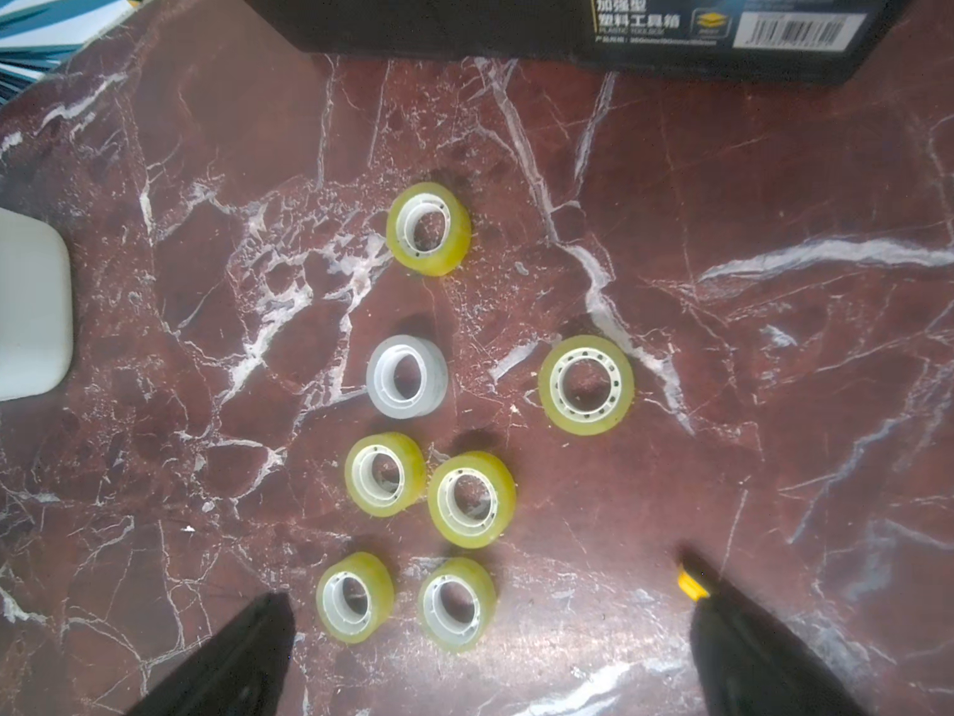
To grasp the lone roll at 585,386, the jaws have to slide right.
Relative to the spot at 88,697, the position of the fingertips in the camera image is higher.
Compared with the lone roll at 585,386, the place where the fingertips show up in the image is lower.
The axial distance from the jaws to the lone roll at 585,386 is 15 centimetres.
